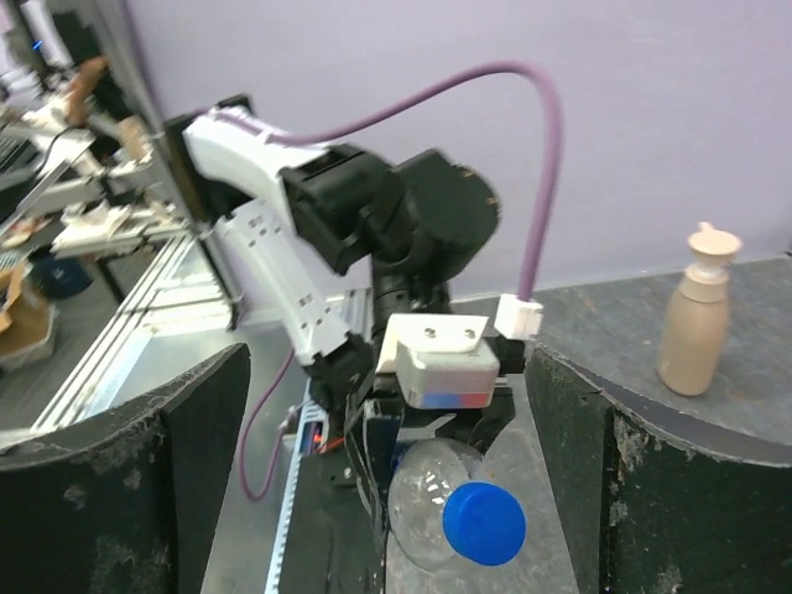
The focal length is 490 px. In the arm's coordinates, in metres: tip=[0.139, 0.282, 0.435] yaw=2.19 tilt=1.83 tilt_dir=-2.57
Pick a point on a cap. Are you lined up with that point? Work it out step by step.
Cap: at (485, 526)
Spot straight below the gripper: (434, 545)
Gap right in the picture: about 0.023 m
Gap up in the picture: about -0.009 m (measured parallel to the ground, though from here the point appears above the landing spot)
Picture right, in the arm's axes = (cos(yaw), sin(yaw)) = (cos(2.19), sin(2.19)) = (-0.580, 0.814)
Picture up, in the arm's axes = (-sin(yaw), cos(yaw)) = (-0.814, -0.580)
Move = gap right * picture right + gap up * picture up = 0.023 * (-0.580, 0.814) + (-0.009) * (-0.814, -0.580) = (-0.006, 0.024) m
Goal = tip + move = (0.139, 0.282) + (-0.006, 0.024) = (0.133, 0.306) m
Length of the move = sqrt((-0.006)^2 + 0.024^2) = 0.025 m
Lined up (within 0.02 m)? 0.025 >= 0.02, so no
